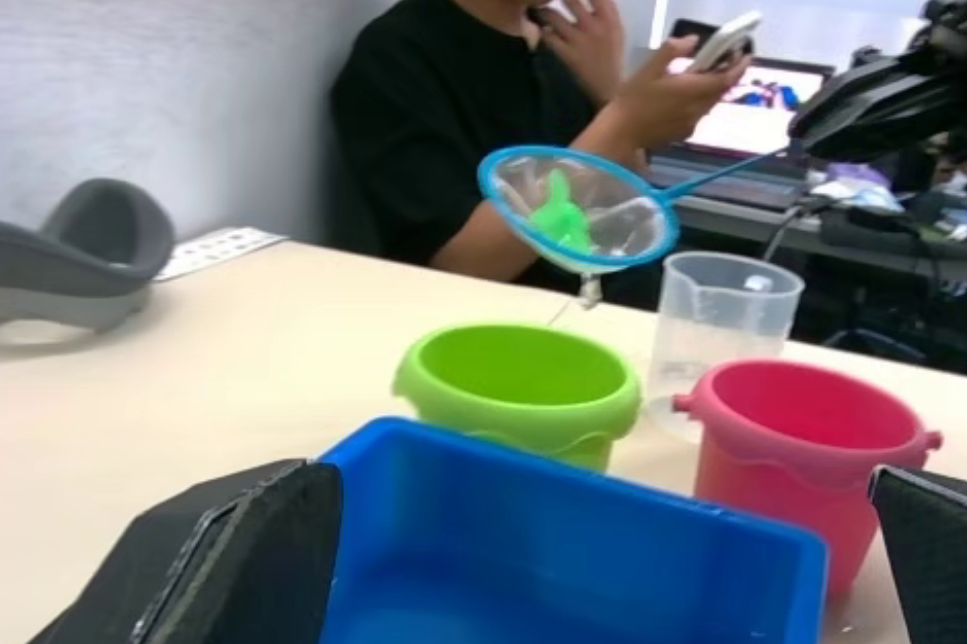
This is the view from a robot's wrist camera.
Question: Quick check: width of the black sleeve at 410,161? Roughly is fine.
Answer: Around 14cm.

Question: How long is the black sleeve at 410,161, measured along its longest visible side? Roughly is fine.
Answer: Around 25cm.

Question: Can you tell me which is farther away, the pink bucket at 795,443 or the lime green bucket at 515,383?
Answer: The lime green bucket.

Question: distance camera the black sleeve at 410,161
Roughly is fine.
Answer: Around 93cm.

